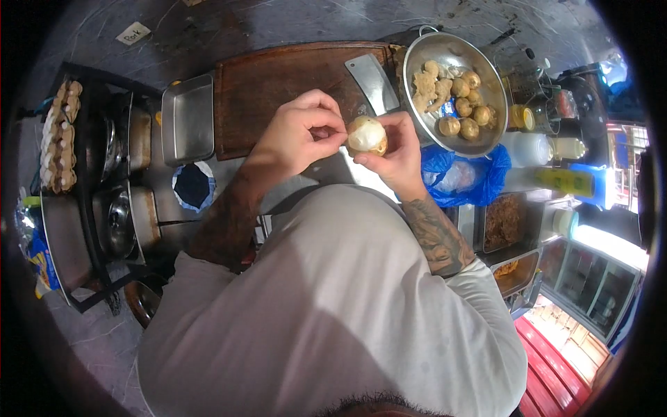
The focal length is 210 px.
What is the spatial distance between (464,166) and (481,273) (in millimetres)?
352

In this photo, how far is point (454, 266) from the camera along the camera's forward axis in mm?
323

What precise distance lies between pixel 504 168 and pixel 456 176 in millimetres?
151

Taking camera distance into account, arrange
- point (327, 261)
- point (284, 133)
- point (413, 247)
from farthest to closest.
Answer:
point (413, 247) → point (327, 261) → point (284, 133)

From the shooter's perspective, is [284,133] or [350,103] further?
[350,103]

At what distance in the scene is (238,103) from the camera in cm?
48.7

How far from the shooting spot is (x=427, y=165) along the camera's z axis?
0.445 metres

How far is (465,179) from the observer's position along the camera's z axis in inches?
20.74

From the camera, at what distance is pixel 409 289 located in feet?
0.749

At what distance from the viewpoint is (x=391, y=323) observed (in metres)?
0.188

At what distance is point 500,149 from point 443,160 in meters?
0.206

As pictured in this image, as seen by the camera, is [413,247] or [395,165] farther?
[413,247]

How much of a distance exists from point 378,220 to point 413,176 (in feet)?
0.281

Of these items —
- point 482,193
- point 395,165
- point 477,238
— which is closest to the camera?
point 395,165

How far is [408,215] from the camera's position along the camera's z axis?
1.097 feet

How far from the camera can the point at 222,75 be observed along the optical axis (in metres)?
0.463

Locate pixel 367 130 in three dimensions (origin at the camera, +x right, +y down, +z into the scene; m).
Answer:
(0.044, -0.087, 0.255)

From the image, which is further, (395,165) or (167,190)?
(167,190)

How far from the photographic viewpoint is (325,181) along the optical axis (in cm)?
58.2

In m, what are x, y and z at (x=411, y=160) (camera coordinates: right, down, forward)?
(0.111, -0.055, 0.279)

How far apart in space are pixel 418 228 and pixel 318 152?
210 mm

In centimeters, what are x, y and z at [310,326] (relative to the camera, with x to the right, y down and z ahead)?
(-2.0, 11.9, 17.3)

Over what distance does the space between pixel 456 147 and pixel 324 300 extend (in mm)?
544
